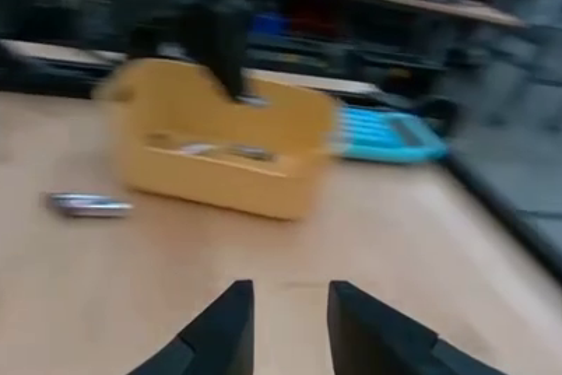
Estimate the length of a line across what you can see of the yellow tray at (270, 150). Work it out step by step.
True span: about 18.9 cm
Edge pixels: (106, 114), (329, 161)
Span in pixels = sqrt((329 - 106)^2 + (161 - 114)^2) = 228 px
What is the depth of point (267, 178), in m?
0.371
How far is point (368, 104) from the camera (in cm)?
66.5
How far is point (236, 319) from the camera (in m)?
0.080
